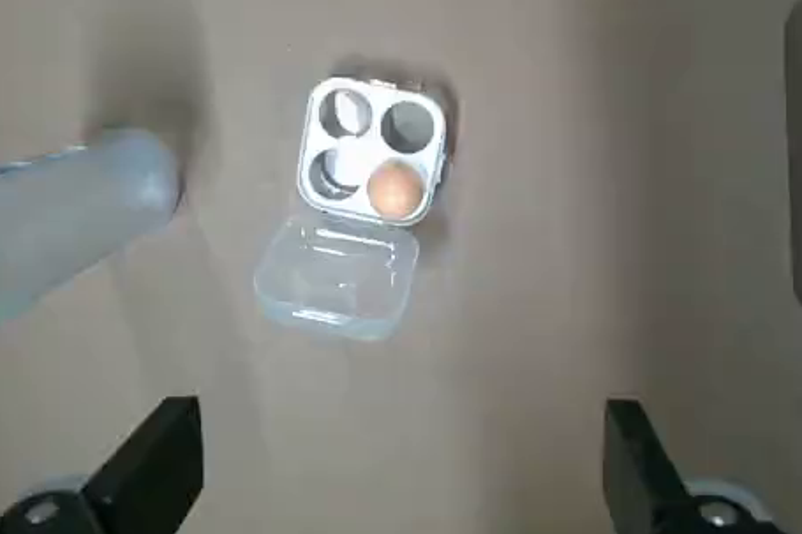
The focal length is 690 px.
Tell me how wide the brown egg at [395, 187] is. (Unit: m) Best guess: 0.041 metres.
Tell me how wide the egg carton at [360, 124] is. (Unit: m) Best guess: 0.109 metres.
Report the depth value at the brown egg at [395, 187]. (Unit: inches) 19.7 inches, roughly.
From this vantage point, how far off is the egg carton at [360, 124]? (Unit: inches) Depth: 20.6 inches.
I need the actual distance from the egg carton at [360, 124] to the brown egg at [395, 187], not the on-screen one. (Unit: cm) approx 6.1 centimetres
